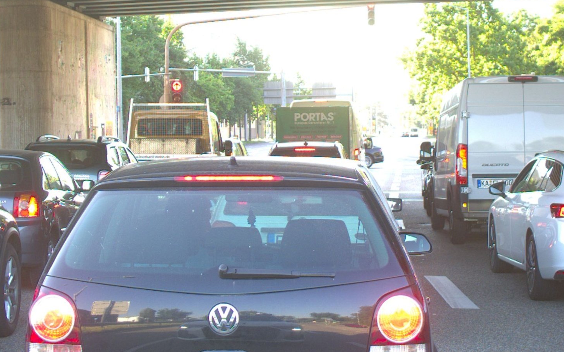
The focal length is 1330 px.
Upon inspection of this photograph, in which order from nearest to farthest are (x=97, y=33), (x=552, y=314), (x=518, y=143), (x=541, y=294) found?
(x=552, y=314) < (x=541, y=294) < (x=518, y=143) < (x=97, y=33)

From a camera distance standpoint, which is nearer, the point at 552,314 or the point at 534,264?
the point at 552,314

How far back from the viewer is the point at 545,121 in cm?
1971

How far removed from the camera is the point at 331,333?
15.4 feet

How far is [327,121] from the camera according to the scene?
28964 millimetres

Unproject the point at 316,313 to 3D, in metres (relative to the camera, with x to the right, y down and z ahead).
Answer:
(0.12, 0.48, 4.67)

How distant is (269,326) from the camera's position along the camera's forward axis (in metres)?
4.67

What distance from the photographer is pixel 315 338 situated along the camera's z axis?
4.66 metres

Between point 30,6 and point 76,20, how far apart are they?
2134 millimetres

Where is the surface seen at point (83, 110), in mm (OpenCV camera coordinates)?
(-4933, -1613, 32986)

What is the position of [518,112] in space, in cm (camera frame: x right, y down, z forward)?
(350, -93, 1972)

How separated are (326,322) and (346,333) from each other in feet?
0.31

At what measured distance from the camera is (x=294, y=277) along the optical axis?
476cm

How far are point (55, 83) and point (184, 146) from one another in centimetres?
417

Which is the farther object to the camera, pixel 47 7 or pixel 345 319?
pixel 47 7

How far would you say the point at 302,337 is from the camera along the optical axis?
471 centimetres

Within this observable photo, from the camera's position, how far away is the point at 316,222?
189 inches

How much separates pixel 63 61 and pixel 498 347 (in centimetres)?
2216

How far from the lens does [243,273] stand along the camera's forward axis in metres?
5.20

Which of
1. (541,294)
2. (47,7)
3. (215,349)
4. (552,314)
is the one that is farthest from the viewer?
(47,7)

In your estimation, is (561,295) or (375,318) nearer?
(375,318)

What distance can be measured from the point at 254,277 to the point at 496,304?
28.6ft

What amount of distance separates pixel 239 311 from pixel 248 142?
3320 centimetres
